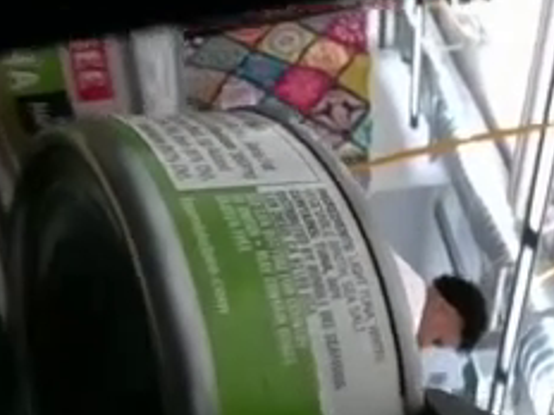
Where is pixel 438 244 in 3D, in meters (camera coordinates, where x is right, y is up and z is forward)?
(0.989, -0.242, 4.974)

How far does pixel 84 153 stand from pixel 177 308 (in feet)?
0.09

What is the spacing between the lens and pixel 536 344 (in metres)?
4.70

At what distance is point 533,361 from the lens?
470.5 cm

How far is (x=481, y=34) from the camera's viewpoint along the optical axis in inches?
179.20

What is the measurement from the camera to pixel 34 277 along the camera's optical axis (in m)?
0.12

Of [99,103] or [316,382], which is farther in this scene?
[99,103]

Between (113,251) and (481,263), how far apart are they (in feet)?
16.29

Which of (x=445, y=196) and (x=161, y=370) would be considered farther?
(x=445, y=196)

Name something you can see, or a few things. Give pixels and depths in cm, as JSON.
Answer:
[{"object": "green-labelled can", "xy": [242, 335], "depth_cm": 9.1}]

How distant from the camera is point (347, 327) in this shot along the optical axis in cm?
9.8

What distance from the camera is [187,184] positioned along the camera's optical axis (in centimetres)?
9.9

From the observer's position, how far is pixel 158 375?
0.09 meters

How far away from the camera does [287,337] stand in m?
0.09

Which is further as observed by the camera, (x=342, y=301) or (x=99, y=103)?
(x=99, y=103)

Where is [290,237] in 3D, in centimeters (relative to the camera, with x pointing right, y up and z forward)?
(0.1, -0.4, 10.0)

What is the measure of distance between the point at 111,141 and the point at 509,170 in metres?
4.86
